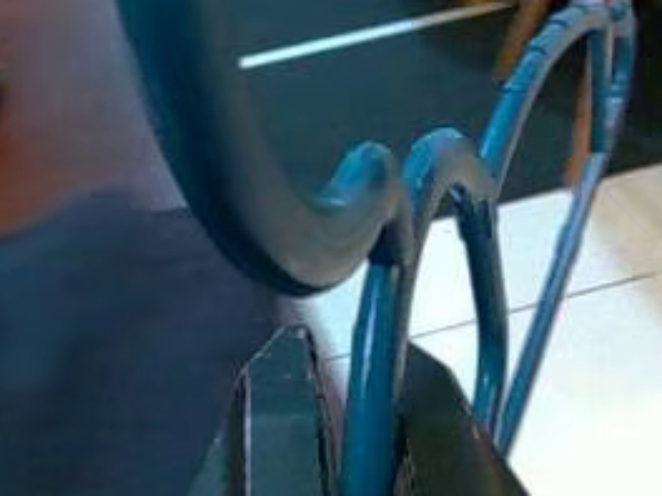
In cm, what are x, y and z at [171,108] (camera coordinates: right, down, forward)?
(-0.9, -0.8, 5.8)

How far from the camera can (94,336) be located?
28.1 cm

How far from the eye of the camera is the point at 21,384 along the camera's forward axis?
0.262 meters

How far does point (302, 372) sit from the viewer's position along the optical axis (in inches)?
3.52

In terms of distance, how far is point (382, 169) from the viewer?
3.10 inches

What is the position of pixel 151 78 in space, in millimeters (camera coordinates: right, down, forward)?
(-10, -10, 58)

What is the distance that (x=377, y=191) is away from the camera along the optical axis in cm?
7.6

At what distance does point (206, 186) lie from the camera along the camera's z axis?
0.060 m

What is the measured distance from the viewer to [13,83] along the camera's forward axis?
0.465 m

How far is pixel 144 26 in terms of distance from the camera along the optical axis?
57mm

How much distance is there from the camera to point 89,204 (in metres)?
0.346
